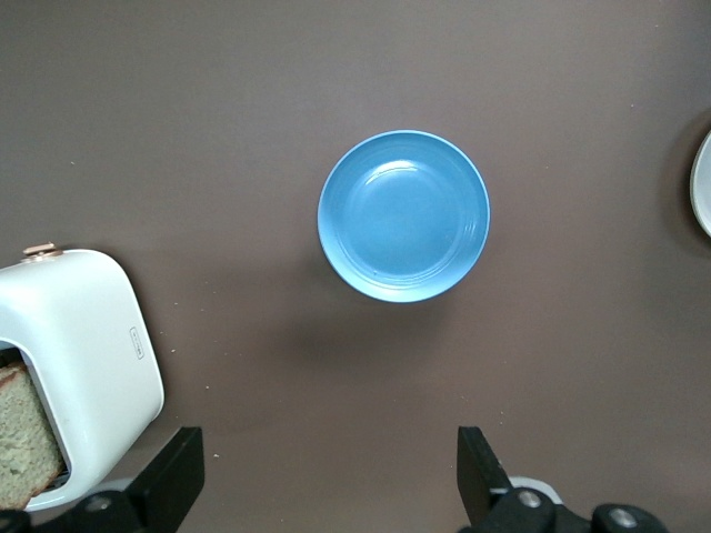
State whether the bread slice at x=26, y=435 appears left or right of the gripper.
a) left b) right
a
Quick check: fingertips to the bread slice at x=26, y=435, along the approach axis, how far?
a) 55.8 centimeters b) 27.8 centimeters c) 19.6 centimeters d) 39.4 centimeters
c
